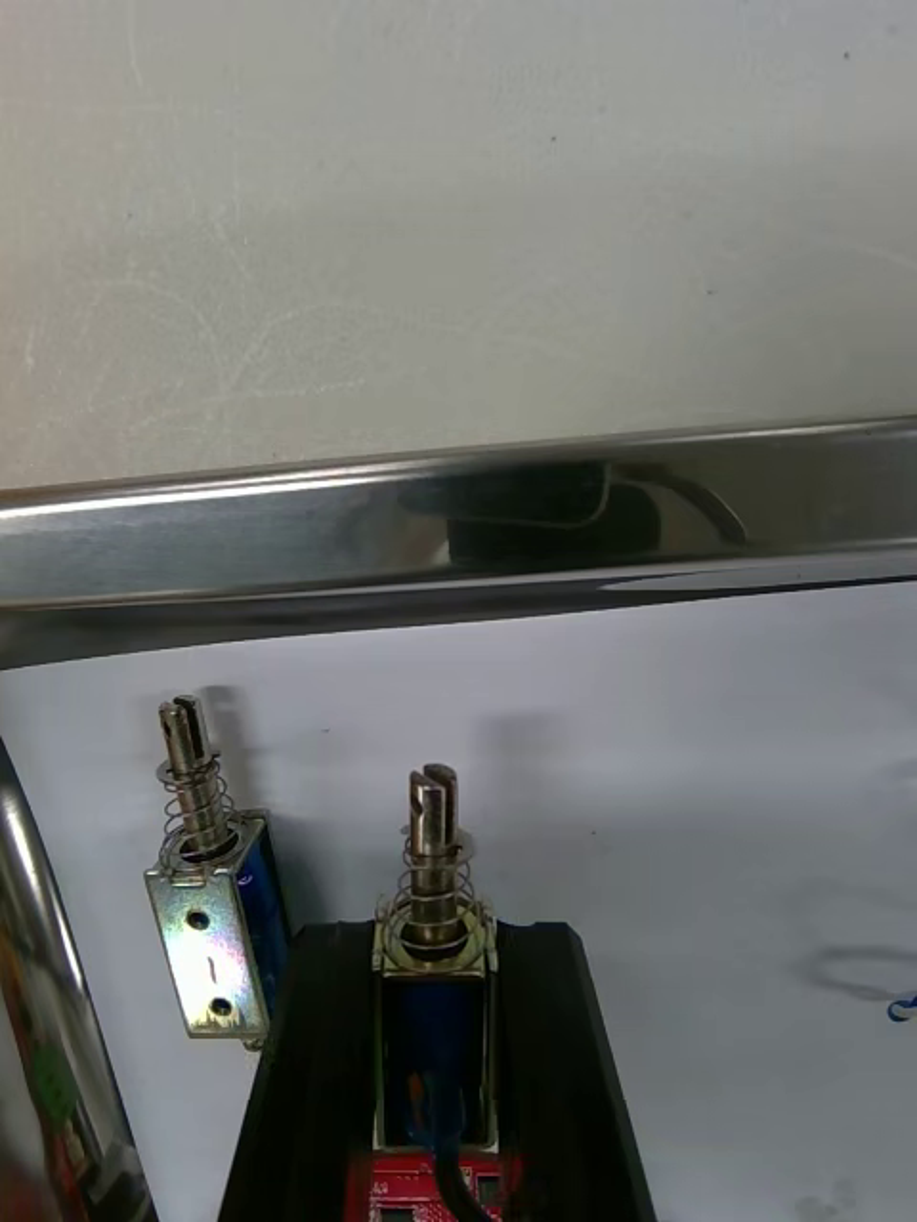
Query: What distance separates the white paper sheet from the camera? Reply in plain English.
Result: It's roughly 0.111 meters from the lens.
